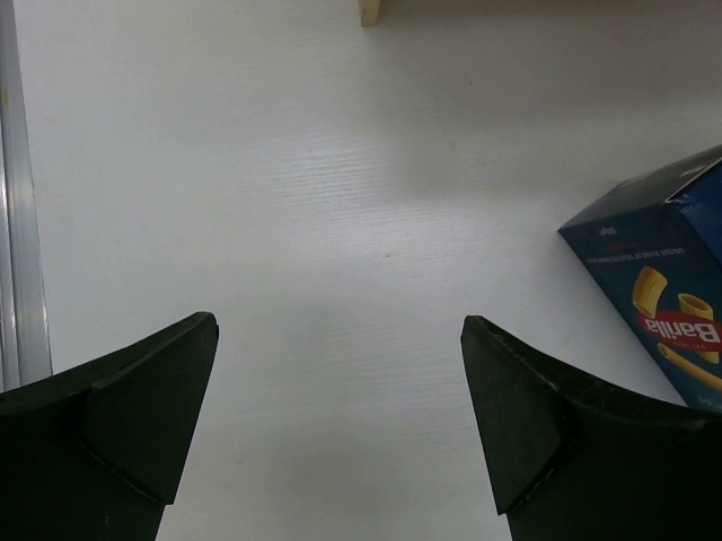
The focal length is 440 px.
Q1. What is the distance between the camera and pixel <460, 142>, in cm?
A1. 39cm

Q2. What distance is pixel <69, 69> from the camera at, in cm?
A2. 39cm

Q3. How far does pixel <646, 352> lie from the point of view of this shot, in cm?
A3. 38cm

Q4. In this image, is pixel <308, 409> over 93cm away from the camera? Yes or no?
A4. no

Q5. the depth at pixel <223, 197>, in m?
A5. 0.39m

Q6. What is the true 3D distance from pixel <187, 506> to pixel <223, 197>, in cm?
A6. 27cm

